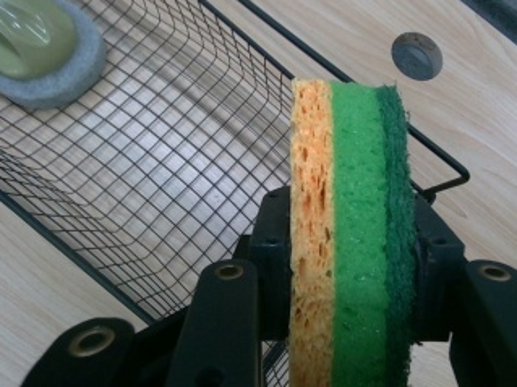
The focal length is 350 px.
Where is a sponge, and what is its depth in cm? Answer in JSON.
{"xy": [350, 191], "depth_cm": 7.6}
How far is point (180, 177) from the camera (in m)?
0.253
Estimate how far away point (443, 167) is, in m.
0.295
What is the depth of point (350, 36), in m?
0.309
